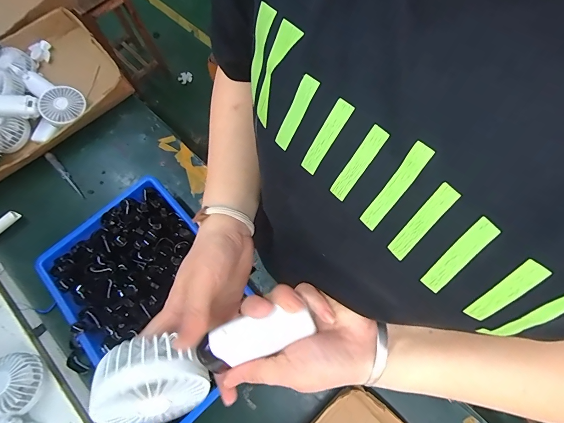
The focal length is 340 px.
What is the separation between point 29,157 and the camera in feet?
2.184

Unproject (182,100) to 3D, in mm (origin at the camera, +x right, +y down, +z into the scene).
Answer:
(-487, -545, 1631)

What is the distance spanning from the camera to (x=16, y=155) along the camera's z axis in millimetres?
675

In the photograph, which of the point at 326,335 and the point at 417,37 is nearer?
the point at 417,37

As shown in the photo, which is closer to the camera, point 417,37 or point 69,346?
point 417,37

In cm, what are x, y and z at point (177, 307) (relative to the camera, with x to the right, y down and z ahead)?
(-9.0, 8.2, 29.0)

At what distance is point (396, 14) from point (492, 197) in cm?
10.0

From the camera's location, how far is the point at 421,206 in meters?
0.189

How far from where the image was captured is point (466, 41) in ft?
0.488

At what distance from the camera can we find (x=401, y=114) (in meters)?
0.180

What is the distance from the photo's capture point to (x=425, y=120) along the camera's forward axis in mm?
173

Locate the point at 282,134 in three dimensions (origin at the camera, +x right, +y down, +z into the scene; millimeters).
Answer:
(0, -52, 226)

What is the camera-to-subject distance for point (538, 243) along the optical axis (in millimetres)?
152

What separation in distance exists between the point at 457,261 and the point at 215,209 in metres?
0.218

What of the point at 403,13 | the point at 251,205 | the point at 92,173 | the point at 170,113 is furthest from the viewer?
the point at 170,113

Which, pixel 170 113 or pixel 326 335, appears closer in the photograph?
pixel 326 335

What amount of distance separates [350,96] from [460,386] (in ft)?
0.786

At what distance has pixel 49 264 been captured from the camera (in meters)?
0.567

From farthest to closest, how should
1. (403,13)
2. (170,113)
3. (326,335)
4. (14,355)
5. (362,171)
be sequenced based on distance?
(170,113), (14,355), (326,335), (362,171), (403,13)

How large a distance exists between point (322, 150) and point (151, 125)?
0.603 metres

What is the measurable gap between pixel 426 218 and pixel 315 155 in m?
0.077

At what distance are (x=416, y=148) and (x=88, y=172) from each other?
68.4 cm

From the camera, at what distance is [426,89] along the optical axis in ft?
0.548
